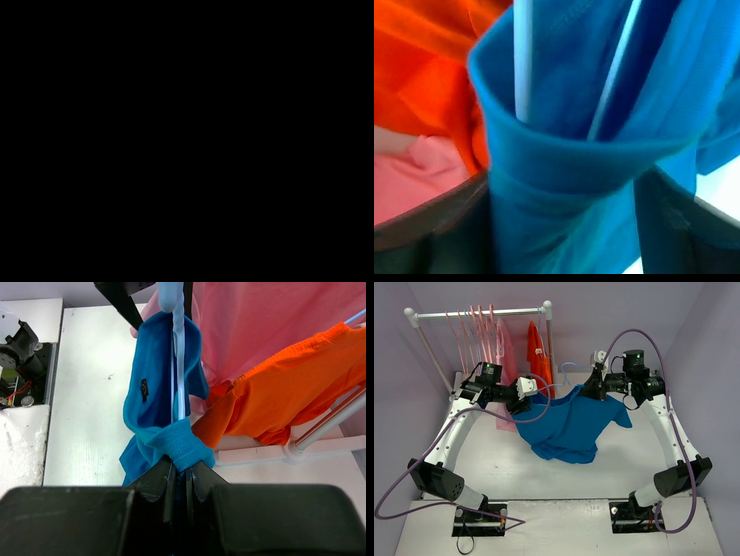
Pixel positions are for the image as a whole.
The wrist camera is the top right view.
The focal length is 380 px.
Question: does the t-shirt @ (x=563, y=204) fall within 10 centimeters of gripper tips
Yes or no?
Answer: Yes

